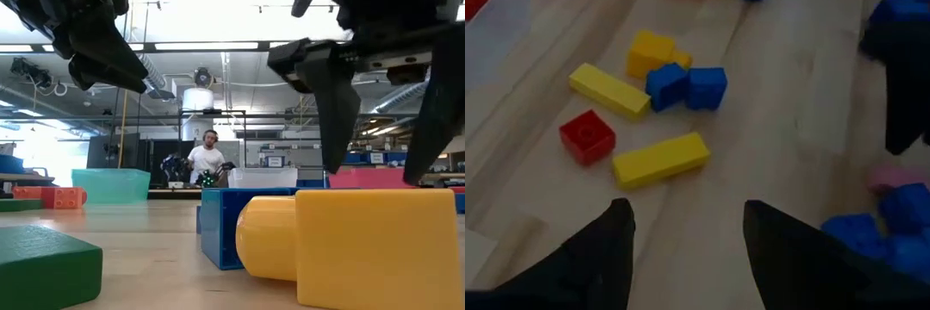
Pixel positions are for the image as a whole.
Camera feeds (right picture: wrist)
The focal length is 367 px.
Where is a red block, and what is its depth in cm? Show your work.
Location: (587, 135)
Endpoints: (576, 117), (601, 158)
Size in the image = √((601 − 576)² + (158 − 117)²) = 48 px
Physical size ≈ 3.8 cm
Depth = focal length × physical size ÷ size in the image = 367 × 3.8 ÷ 48 = 29.1 cm
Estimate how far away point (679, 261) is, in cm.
25.9
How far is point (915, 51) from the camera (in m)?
0.196
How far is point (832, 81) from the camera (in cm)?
37.7
